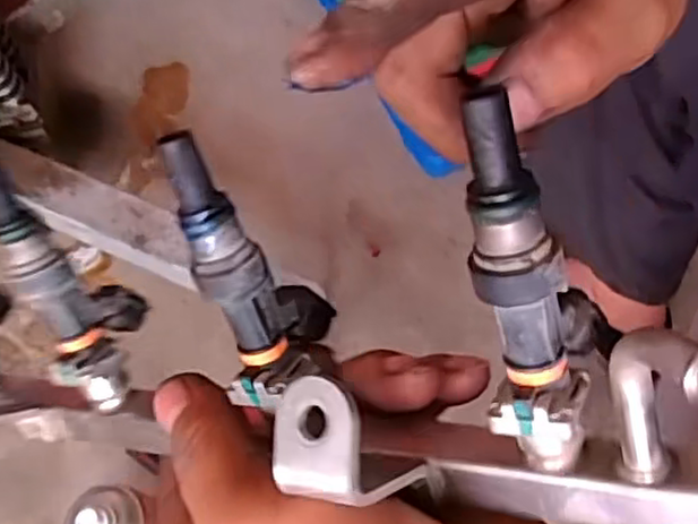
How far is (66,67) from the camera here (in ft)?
3.066

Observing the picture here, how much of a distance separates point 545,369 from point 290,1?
0.984 metres

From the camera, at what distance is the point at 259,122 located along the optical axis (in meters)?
0.989

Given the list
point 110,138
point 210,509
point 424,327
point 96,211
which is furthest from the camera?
point 110,138

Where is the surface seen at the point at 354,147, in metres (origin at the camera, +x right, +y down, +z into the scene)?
(0.008, -0.142, 0.991)

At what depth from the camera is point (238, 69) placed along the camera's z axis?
39.81 inches

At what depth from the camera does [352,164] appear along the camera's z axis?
0.973 m

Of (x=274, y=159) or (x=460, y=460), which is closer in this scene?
(x=460, y=460)

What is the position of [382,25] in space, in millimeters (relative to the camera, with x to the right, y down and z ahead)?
(8, -55, 186)

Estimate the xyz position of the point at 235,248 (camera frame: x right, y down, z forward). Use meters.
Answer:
(-0.027, -0.003, 0.190)

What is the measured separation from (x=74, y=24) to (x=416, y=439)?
865mm

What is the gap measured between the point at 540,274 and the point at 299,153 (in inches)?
33.30

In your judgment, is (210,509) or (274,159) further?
(274,159)

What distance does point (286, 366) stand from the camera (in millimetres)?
206

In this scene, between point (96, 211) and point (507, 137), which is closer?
point (507, 137)

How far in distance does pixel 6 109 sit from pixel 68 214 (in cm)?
13.8

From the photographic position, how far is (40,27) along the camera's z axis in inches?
34.43

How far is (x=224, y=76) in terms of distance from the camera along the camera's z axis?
3.290ft

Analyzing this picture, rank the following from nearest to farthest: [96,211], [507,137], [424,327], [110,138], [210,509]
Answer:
[507,137], [210,509], [96,211], [424,327], [110,138]

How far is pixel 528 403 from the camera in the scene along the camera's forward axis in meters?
0.158

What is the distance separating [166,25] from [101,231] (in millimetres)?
361

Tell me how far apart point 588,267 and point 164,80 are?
1.888 feet

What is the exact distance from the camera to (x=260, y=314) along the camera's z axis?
0.199 m
